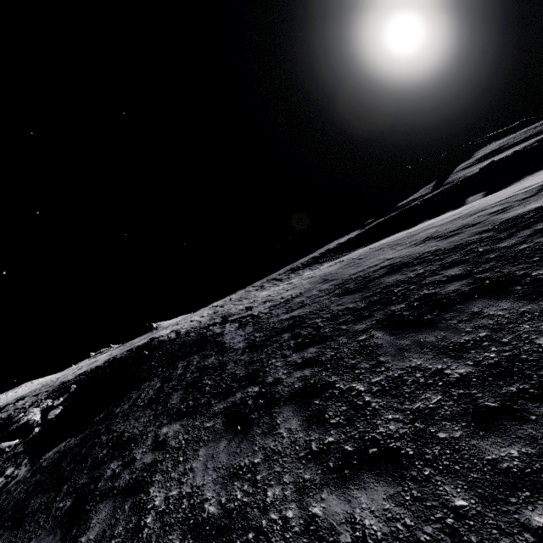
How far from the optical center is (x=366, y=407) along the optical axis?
13.7ft

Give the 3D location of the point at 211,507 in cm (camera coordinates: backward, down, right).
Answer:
(-402, 350, -89)

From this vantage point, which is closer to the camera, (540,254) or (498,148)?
(540,254)

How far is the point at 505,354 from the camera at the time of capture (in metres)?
3.69

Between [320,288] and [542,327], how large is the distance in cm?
948

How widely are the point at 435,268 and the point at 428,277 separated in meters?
0.51

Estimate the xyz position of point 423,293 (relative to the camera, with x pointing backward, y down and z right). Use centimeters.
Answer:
(-656, 54, 368)

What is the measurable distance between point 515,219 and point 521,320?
540 centimetres

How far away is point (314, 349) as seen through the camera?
7.06 m

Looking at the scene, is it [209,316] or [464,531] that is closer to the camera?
[464,531]

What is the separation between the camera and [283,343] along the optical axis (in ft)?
28.3

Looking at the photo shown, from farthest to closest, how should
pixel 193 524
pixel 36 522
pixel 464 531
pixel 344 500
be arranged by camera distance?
pixel 36 522, pixel 193 524, pixel 344 500, pixel 464 531

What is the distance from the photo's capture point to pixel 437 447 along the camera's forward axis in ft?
10.0

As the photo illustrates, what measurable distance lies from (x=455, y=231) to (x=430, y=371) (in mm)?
8009

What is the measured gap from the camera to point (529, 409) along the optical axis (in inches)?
113

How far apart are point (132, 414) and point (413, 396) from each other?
1007 cm

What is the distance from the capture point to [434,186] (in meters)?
45.7

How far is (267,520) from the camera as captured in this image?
11.0 ft

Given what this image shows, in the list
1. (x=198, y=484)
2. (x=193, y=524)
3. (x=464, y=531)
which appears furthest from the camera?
(x=198, y=484)

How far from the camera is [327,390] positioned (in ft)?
16.8

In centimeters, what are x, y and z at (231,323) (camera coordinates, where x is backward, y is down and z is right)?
(-1616, 311, -240)

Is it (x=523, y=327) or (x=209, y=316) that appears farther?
(x=209, y=316)

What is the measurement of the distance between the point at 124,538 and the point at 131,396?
30.4 feet
